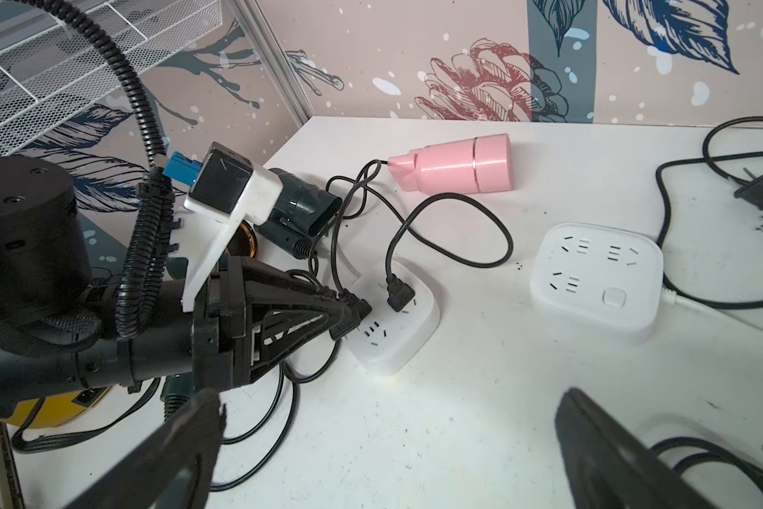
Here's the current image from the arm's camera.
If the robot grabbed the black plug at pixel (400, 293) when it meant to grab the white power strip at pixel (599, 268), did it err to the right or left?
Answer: left
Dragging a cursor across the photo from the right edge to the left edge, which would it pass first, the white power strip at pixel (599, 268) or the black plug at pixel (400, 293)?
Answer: the white power strip
